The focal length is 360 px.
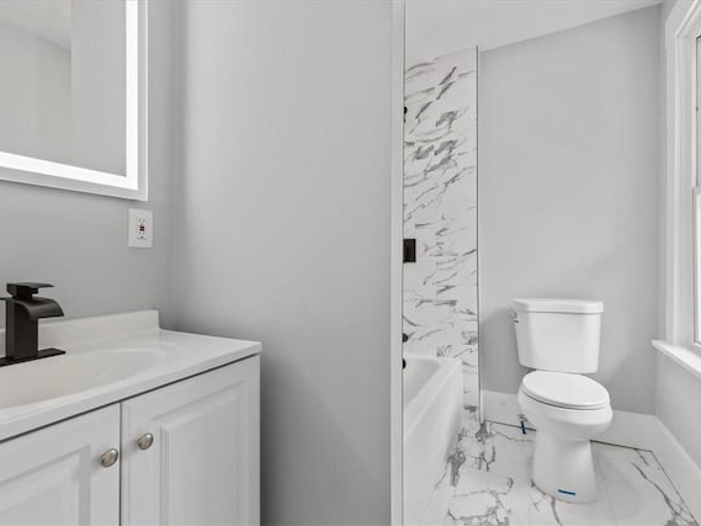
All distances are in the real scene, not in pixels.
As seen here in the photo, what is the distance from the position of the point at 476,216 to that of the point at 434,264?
12.0 inches

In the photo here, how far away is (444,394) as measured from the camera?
1564mm

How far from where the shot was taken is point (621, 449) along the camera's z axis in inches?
58.8

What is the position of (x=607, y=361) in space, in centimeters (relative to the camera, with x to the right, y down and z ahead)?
(104, 40, 150)

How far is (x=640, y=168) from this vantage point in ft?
4.73

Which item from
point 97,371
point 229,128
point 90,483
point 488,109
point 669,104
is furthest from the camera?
point 488,109

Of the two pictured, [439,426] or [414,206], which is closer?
[439,426]

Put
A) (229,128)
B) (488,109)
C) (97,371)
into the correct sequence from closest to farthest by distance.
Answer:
(97,371) → (229,128) → (488,109)

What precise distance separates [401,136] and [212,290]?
70 centimetres

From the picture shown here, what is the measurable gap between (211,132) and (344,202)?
52cm

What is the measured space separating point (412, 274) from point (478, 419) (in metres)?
0.85

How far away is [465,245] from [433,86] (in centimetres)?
79

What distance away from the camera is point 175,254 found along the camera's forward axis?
1169 mm

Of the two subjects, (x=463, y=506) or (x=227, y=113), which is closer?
(x=227, y=113)

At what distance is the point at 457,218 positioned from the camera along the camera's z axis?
1799 millimetres

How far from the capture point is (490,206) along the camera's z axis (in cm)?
173

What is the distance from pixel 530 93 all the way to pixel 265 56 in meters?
1.23

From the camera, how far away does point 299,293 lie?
957 mm

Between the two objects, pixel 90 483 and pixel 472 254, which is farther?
pixel 472 254

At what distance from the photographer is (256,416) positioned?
908 mm

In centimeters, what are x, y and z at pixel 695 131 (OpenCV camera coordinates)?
(119, -46, 129)

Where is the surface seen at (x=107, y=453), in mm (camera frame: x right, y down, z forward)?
(-395, 310, 573)

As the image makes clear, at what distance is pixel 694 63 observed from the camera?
4.26 ft
